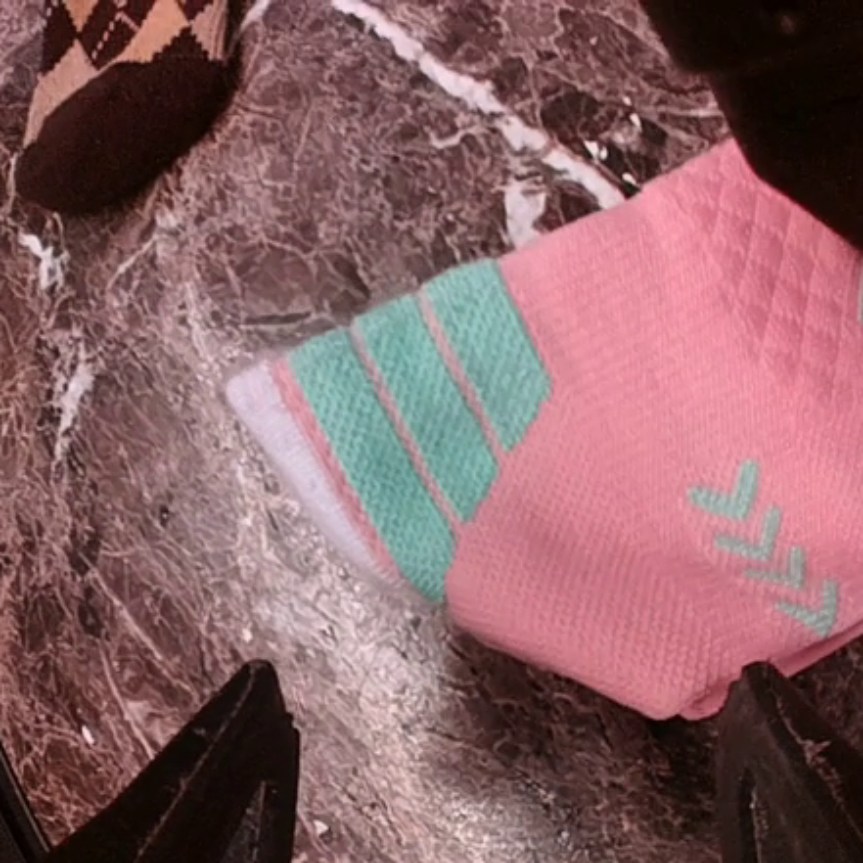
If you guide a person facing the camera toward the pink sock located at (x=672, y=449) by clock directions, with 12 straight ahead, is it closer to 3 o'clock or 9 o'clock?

9 o'clock

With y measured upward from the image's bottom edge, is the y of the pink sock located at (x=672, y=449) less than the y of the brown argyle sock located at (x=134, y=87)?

yes

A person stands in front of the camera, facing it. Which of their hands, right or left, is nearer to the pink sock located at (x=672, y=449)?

left

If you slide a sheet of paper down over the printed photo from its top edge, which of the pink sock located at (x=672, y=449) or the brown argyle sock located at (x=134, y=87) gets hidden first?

the brown argyle sock

